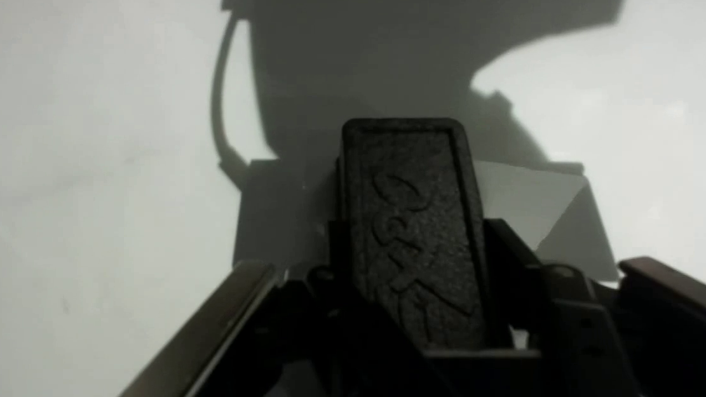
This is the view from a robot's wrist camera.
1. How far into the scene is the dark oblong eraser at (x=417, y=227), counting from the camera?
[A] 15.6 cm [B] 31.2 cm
A
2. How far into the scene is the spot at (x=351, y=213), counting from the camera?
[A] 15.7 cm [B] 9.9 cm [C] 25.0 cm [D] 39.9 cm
A
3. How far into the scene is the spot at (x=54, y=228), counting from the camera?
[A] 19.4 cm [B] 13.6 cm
A
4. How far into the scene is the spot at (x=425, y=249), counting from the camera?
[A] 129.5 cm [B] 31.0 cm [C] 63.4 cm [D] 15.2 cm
D
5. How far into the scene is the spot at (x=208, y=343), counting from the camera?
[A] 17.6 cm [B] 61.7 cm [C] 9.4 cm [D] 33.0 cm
C
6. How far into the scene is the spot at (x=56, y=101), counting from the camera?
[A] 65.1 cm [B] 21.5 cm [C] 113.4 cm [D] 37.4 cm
B
